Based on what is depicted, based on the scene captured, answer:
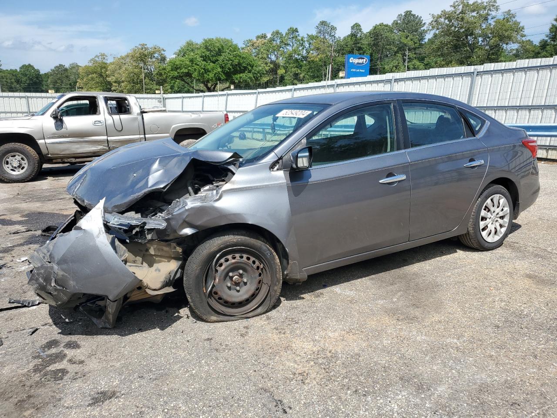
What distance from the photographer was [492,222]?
4.72 meters

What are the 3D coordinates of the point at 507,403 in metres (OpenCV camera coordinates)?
(1.33, 1.13, 2.43)

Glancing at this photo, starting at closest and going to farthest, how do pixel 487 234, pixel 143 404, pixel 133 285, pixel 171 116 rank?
1. pixel 143 404
2. pixel 133 285
3. pixel 487 234
4. pixel 171 116

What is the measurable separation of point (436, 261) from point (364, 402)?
2.57 meters

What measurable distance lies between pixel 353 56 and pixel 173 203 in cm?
6306

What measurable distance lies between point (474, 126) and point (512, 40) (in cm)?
6182

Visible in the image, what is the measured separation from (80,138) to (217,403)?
910cm

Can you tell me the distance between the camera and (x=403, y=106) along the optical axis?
161 inches

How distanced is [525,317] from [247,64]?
76.3 metres

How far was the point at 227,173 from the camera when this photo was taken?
3.46m

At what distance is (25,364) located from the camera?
2852 millimetres

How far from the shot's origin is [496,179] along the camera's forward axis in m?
4.64

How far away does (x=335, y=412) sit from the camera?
2371 mm

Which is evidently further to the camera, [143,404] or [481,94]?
[481,94]

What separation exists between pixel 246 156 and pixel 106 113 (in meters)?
7.80

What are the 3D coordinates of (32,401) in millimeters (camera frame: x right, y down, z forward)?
(-1459, 1142, 2475)

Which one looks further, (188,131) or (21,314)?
(188,131)

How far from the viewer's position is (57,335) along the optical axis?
3.22m

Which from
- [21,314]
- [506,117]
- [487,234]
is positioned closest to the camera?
[21,314]

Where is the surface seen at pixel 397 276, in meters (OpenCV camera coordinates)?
(1.21, 0.69, 4.26)

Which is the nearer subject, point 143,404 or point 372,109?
point 143,404

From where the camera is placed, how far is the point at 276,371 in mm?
2762

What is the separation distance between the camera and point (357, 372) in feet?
8.98
